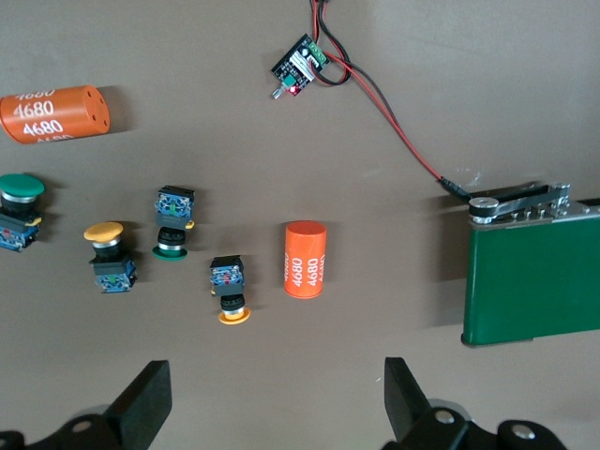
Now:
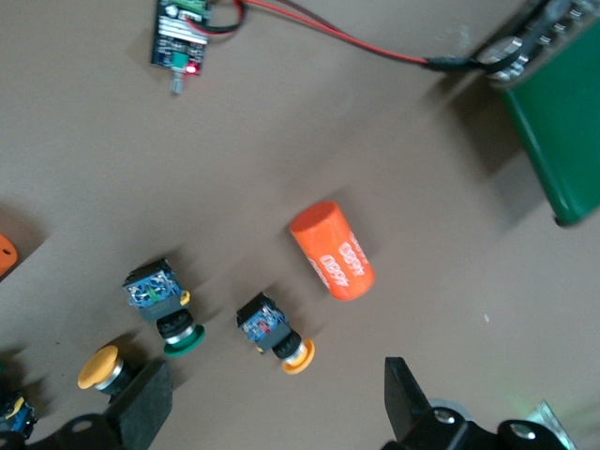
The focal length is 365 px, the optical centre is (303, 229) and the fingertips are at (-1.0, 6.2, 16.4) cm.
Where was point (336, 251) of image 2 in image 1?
[306, 260]
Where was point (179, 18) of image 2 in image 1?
[305, 58]
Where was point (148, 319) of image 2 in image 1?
[158, 222]
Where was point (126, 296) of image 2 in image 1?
[154, 198]
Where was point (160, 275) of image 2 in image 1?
[186, 200]
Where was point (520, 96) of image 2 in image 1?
[480, 237]
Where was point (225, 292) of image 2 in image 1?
[216, 239]
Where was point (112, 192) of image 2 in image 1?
[192, 129]
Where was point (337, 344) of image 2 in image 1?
[265, 325]
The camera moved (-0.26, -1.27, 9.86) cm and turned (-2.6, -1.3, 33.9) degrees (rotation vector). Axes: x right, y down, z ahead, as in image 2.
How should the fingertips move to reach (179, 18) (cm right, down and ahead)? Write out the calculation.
Match in image 1: (305, 58)
Lens distortion: small
Corrected for the turn = (305, 58) rotated by (2.6, 1.3, -33.9) degrees = (211, 65)
Disparity in y = 65 - 18 = 47 px
Pixels from centre = 65 - 229 = -164 px
Depth = (focal length * move down - pixels from centre * move ahead) / disparity = (365 * (-1.27) - (-164) * 9.86) / 47 = (-463.55 - (-1617.04)) / 47 = 1153.49 / 47 = 24.5 cm
Right of the camera ~ -8.4 cm
Down from the camera ~ -14.4 cm
Offset = (right, down, depth) - fingertips = (-8.4, -14.4, 24.5) - (-1.0, 6.2, 16.4) = (-7.4, -20.6, 8.1) cm
Between the fingers? no
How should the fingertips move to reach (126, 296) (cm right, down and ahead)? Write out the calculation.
Match in image 1: (154, 198)
Lens distortion: small
Corrected for the turn = (154, 198) rotated by (2.6, 1.3, -33.9) degrees = (166, 268)
Disparity in x = 166 - 126 = 40 px
Pixels from centre = 166 - 303 = -137 px
Depth = (focal length * move right - pixels from centre * move ahead) / disparity = (365 * (-0.26) - (-137) * 9.86) / 40 = (-94.9 - (-1350.82)) / 40 = 1255.92 / 40 = 31.4 cm
Right of the camera ~ -15.4 cm
Down from the camera ~ 5.9 cm
Offset = (right, down, depth) - fingertips = (-15.4, 5.9, 31.4) - (-1.0, 6.2, 16.4) = (-14.4, -0.3, 15.0) cm
Between the fingers? no
